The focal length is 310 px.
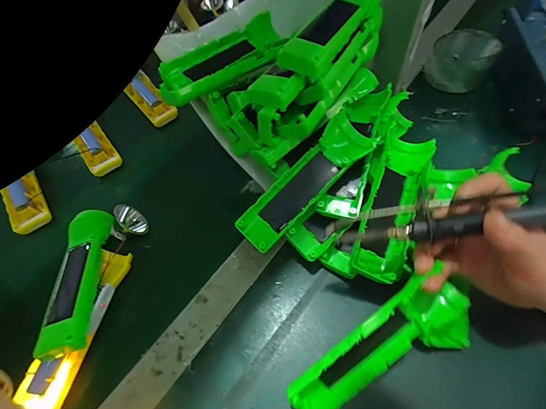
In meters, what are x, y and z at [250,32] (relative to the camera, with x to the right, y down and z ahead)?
(-0.027, -0.204, 0.369)

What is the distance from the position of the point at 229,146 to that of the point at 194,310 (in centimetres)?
18.7

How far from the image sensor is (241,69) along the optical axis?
34.2 centimetres

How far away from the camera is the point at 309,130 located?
0.970ft

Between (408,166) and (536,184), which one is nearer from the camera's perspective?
(408,166)

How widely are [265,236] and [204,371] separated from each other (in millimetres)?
139

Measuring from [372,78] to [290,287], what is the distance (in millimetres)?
248

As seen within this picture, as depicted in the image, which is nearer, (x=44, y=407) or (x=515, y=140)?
(x=44, y=407)

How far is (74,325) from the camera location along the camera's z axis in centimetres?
27.7

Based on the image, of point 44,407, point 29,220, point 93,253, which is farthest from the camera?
point 29,220

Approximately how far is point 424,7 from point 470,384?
0.381 m

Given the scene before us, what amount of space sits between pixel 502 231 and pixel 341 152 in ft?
0.554

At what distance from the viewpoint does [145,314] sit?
0.372 metres

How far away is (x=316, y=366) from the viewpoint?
25.6 centimetres

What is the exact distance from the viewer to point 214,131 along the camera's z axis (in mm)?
362

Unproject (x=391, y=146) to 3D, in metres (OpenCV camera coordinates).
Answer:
(0.132, -0.065, 0.346)

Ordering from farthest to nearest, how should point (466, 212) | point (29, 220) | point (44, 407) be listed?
point (29, 220)
point (44, 407)
point (466, 212)

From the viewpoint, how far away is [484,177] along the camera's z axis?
228 mm

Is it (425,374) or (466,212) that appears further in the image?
(425,374)

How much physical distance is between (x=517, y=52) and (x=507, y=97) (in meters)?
0.056

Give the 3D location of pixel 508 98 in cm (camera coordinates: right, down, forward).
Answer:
(31.2, -14.0, 41.2)

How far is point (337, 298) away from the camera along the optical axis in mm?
317

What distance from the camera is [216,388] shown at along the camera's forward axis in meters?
0.286
